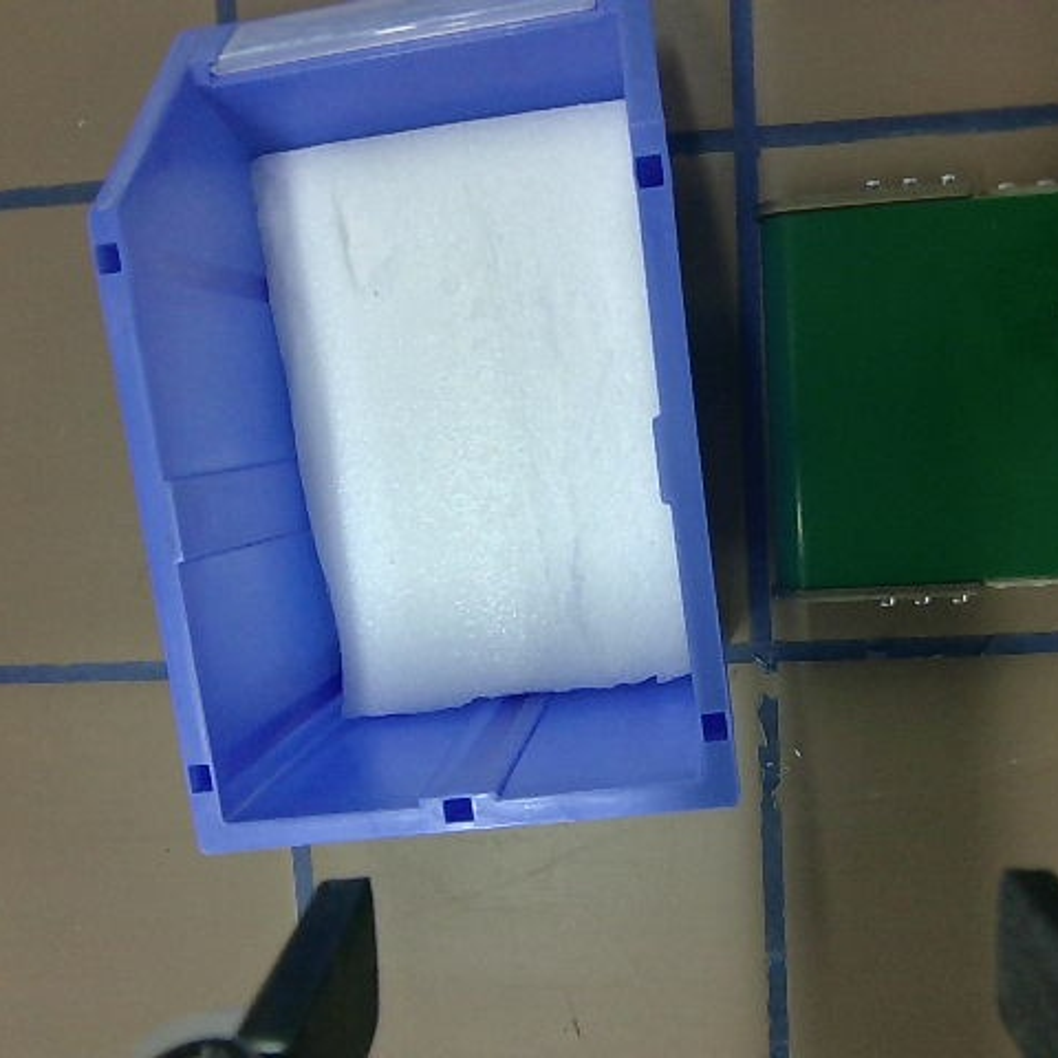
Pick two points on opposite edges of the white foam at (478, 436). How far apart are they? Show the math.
Physical span ≈ 25.4 cm
Endpoints: (437, 127), (513, 693)
Span in pixels = √((513 - 437)² + (693 - 127)²) = 571 px
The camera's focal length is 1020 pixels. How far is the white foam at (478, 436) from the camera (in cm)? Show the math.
Depth = focal length · physical span / span in pixels = 1020 · 25.4 / 571 = 45.4 cm
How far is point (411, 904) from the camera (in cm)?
52.6
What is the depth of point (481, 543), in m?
0.463
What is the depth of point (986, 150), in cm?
45.5
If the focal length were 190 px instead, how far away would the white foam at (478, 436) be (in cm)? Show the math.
Depth = focal length · physical span / span in pixels = 190 · 25.4 / 571 = 8.5 cm
